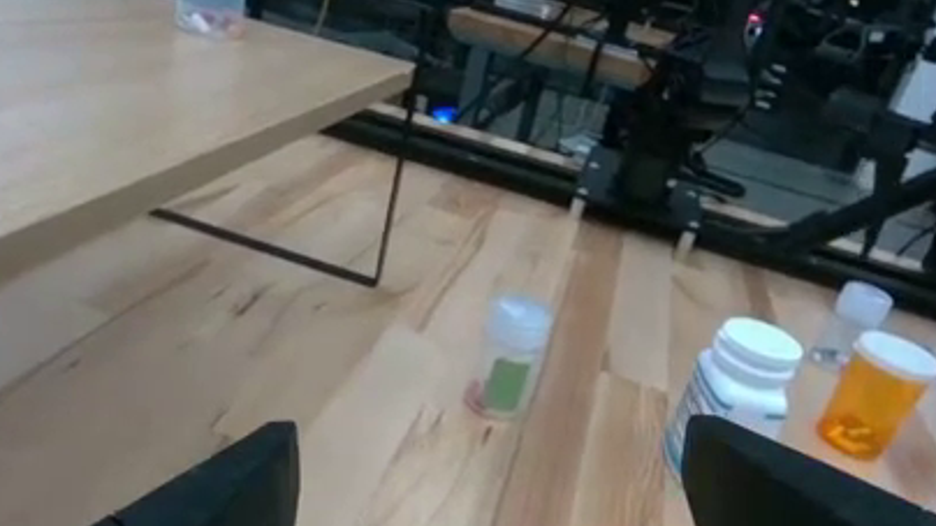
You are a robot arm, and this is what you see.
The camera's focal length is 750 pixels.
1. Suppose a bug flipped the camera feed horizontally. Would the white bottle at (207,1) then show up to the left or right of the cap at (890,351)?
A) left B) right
B)
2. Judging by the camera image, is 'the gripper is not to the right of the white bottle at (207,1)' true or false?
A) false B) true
A)
